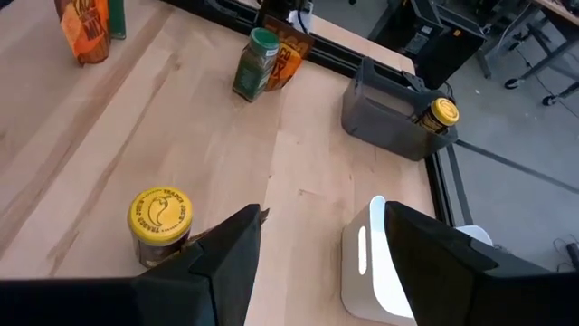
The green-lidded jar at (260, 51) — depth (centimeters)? 41.1 cm.
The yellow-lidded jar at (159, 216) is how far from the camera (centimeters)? 23.4 cm.
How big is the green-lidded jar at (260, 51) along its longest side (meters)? 0.108 m.
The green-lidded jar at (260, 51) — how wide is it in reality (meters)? 0.049 m.
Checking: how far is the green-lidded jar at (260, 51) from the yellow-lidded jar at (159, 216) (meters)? 0.274 m.
